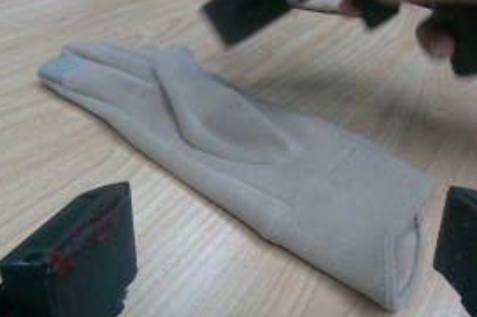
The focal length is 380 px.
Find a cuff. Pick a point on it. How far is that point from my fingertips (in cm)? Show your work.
Where the fingertips would meet: pixel (283, 218), depth: about 11.4 cm
Cuff: pixel (395, 253), depth: about 15.3 cm
Forward = object depth - fingertip depth = 15.3 - 11.4 = 3.9 cm
Right of the fingertips: about 4.9 cm
Down from the fingertips: about 1.7 cm
Total distance = sqrt(forward^2 + right^2 + down^2) = sqrt(3.9^2 + 4.9^2 + 1.7^2) = 6.5 cm
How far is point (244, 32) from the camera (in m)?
0.18
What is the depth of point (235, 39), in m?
0.19
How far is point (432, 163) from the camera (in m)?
0.22
